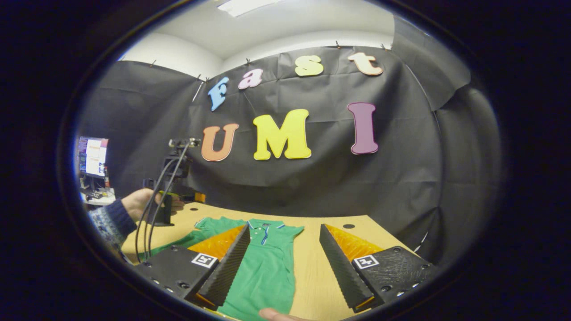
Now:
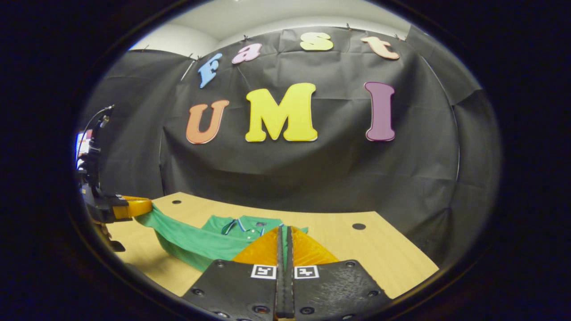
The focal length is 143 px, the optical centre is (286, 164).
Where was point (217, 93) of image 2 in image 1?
[227, 116]
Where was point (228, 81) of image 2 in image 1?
[236, 106]
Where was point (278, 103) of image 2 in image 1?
[279, 127]
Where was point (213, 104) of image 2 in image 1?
[225, 127]
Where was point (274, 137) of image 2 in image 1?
[277, 156]
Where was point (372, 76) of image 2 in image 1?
[356, 95]
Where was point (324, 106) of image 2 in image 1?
[316, 128]
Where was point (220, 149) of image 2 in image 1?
[233, 166]
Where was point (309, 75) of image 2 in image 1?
[303, 100]
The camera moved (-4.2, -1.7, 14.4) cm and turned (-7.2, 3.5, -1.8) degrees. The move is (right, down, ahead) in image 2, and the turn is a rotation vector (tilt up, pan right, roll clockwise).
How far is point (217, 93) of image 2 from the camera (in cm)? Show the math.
Match in image 1: (227, 116)
Lens distortion: too large to triangulate
Estimated depth ≈ 72.8 cm
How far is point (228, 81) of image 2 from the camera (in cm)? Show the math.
Match in image 1: (236, 106)
Lens distortion: too large to triangulate
Estimated depth ≈ 70.8 cm
